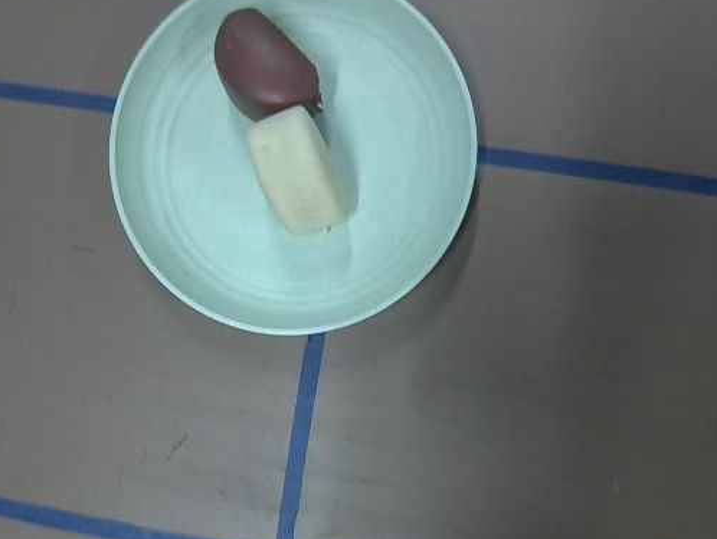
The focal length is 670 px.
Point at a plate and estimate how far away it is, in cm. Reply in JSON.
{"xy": [398, 123], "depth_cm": 37.8}
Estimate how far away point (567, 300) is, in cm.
37.1
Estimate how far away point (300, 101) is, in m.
0.350
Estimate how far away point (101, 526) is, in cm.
38.3
